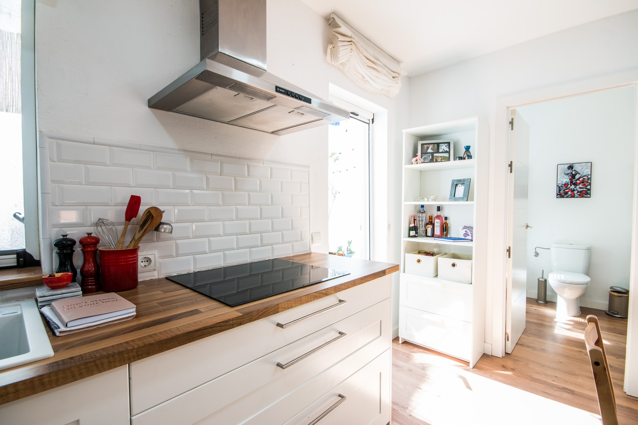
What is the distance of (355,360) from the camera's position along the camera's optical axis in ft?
4.33

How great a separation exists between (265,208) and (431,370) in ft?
5.99

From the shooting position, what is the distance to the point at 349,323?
50.6 inches

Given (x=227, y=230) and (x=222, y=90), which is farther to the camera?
(x=227, y=230)

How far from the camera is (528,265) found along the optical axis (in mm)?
3938

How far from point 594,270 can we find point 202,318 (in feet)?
14.7

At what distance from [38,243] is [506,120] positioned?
3.08 metres

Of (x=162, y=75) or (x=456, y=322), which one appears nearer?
(x=162, y=75)

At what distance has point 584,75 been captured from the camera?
83.0 inches

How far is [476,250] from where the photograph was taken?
2.36m

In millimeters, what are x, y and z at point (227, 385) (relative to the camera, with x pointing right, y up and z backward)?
(-262, -497, -830)

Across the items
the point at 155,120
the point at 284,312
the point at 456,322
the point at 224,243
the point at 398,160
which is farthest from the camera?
the point at 398,160

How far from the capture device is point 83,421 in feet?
1.95

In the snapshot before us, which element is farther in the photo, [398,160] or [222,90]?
[398,160]

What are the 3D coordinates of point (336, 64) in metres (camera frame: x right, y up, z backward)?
(0.13, 1.06, -2.07)

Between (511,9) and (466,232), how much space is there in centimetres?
166

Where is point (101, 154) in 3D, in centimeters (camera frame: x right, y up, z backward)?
(-83, 22, -111)

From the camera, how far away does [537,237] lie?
12.6 ft

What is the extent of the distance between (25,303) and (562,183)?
4829mm

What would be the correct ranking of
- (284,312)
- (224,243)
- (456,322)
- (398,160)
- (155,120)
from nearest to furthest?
1. (284,312)
2. (155,120)
3. (224,243)
4. (456,322)
5. (398,160)

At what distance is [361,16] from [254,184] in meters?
1.40

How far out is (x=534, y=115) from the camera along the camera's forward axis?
3.81 meters

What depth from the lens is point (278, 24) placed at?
5.61 feet
